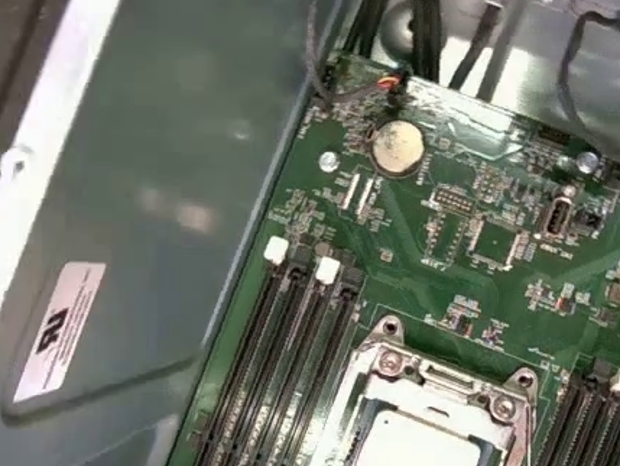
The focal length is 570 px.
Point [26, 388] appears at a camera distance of 120 mm.
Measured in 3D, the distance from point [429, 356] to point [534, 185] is 78 mm.
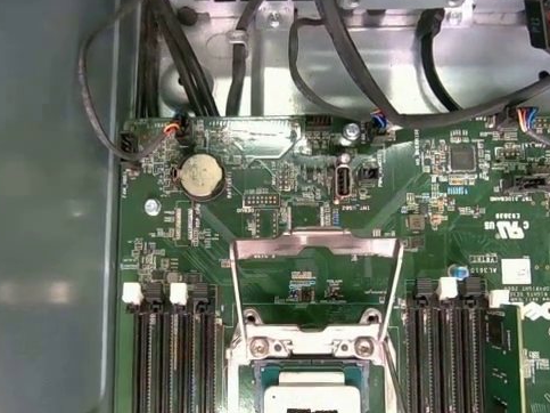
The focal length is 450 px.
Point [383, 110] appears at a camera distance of 190 mm.
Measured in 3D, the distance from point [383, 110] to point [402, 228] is 56 mm.
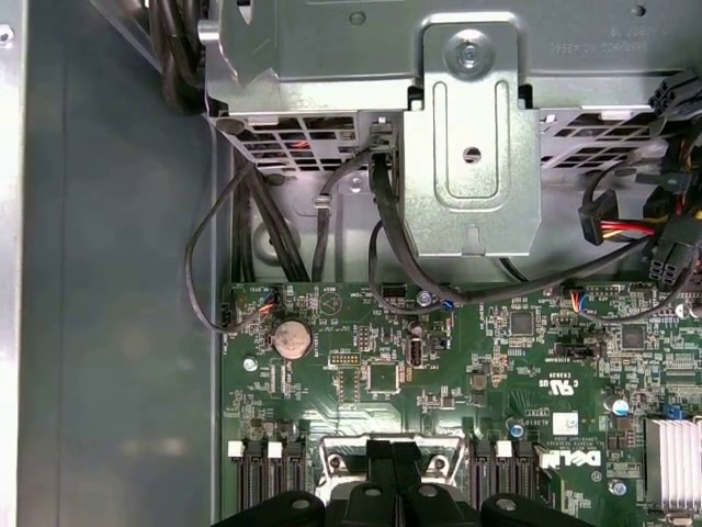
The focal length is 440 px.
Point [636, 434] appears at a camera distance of 226 mm.
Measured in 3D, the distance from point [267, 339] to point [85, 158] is 129 mm.
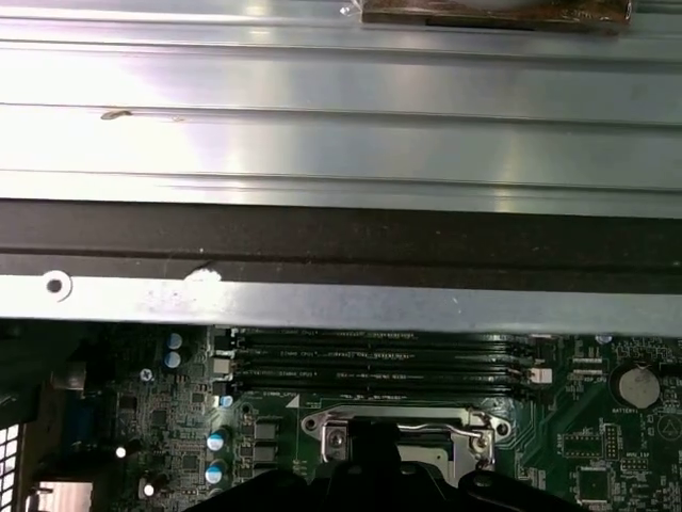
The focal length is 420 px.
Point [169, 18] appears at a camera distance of 253 mm.
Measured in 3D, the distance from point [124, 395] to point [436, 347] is 157 mm.
